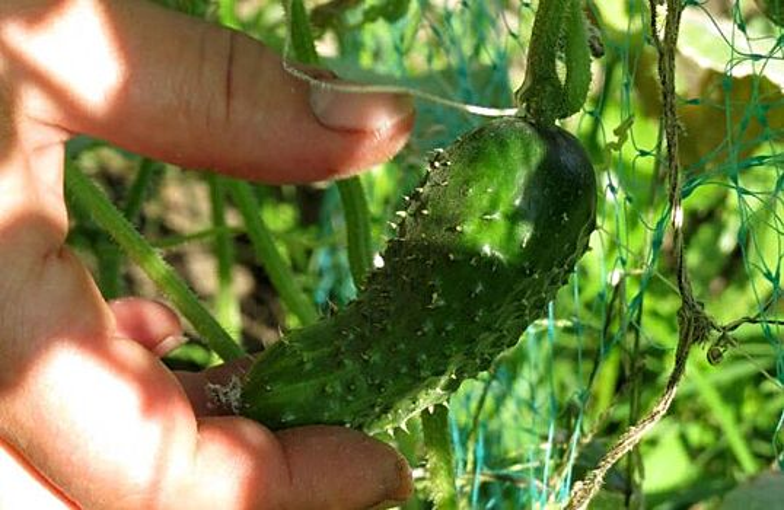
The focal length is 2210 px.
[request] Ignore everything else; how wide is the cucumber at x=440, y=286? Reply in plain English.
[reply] Close to 2.5 centimeters.
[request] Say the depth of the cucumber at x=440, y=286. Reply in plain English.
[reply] It's 34.8 centimeters away.
